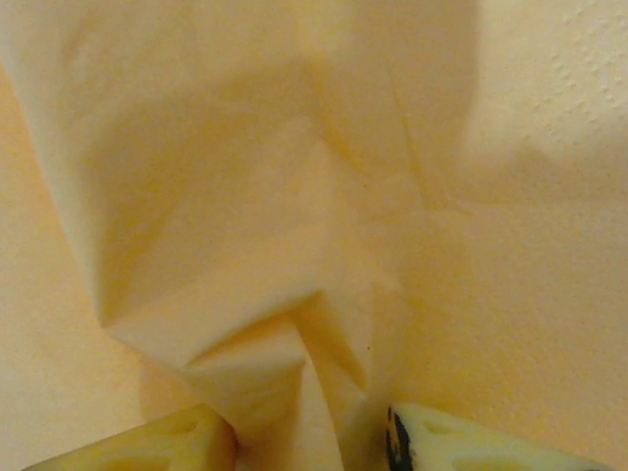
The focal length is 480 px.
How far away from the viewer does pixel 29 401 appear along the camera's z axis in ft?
0.303

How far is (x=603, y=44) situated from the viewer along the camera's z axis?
0.072 metres

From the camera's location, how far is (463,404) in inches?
3.42

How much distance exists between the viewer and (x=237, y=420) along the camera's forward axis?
0.270 feet

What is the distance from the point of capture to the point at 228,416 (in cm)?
8.2

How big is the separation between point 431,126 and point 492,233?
0.067 ft

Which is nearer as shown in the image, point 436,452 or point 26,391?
point 436,452

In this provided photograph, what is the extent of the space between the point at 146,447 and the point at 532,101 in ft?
0.261

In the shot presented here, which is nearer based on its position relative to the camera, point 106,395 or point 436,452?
point 436,452

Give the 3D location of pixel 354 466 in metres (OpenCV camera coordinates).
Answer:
(0.007, 0.042, 0.086)

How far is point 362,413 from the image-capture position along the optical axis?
8.5 cm

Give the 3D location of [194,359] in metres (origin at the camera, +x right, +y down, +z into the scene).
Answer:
(-0.020, 0.021, 0.078)

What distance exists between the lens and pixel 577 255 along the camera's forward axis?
0.081 meters

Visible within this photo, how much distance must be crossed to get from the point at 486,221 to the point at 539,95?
21 millimetres

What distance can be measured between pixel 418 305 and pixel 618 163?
0.127 feet

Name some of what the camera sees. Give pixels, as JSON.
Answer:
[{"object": "napkin", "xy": [284, 197]}]

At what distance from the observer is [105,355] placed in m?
0.089
